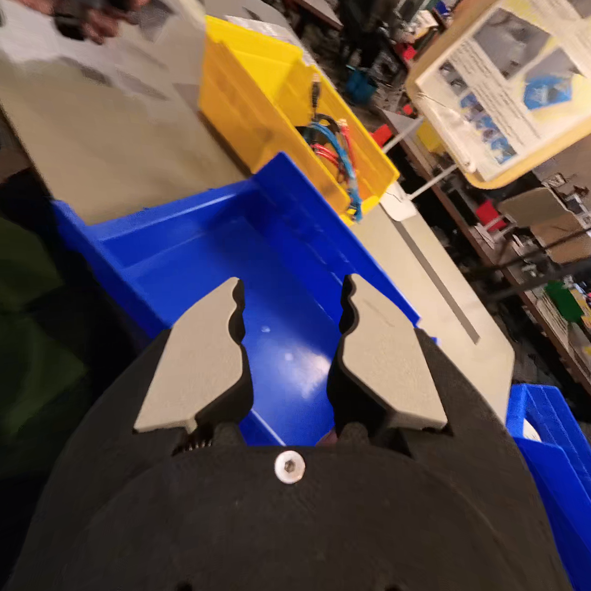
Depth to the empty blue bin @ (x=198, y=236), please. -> Somewhere near 11.2 in.
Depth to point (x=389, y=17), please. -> Somewhere near 118.4 in.
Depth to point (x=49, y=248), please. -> Somewhere near 11.4 in.
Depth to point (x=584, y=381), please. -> Somewhere near 56.0 in.
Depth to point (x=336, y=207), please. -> Somewhere near 12.6 in.
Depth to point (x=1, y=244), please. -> Somewhere near 10.1 in.
